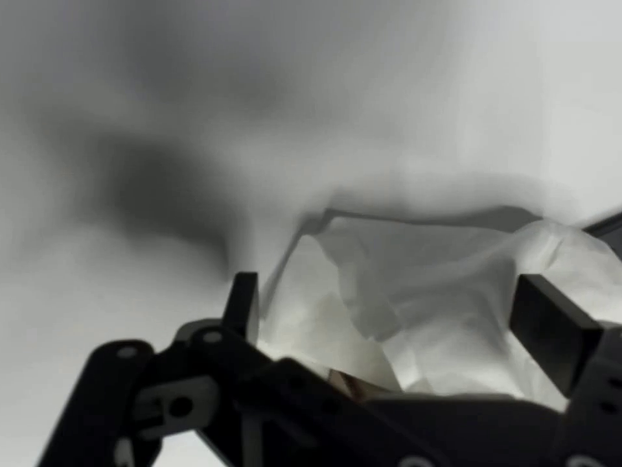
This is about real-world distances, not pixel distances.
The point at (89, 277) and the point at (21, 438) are 6.6 centimeters apart.
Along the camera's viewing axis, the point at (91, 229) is 15.2 centimeters out.
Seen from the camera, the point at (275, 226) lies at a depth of 17.2 centimeters.
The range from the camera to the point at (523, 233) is 17.7 centimeters.
